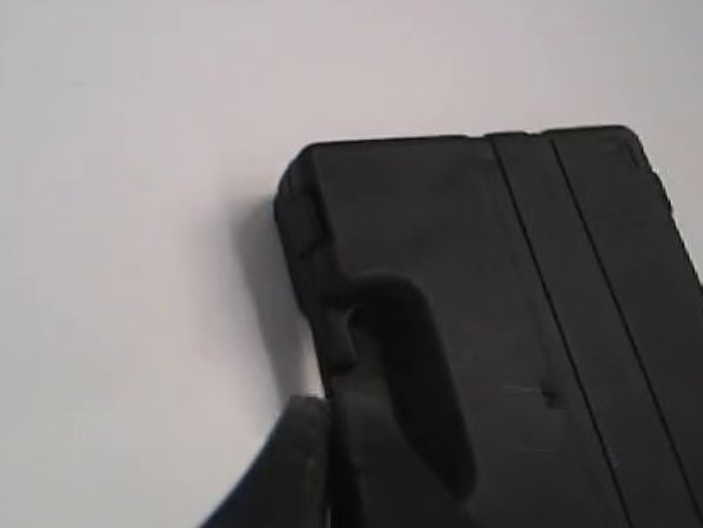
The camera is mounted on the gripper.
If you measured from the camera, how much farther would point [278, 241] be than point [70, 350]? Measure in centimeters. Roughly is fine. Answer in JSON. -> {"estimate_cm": 6}
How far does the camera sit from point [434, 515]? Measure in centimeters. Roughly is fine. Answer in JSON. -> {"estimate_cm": 8}
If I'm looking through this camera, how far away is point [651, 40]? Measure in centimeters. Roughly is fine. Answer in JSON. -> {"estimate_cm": 63}
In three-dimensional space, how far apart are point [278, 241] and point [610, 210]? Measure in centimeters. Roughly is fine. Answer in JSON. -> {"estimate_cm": 18}
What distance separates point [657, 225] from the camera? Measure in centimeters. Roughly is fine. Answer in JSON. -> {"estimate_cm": 48}
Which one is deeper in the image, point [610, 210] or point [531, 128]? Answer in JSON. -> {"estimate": "point [531, 128]"}
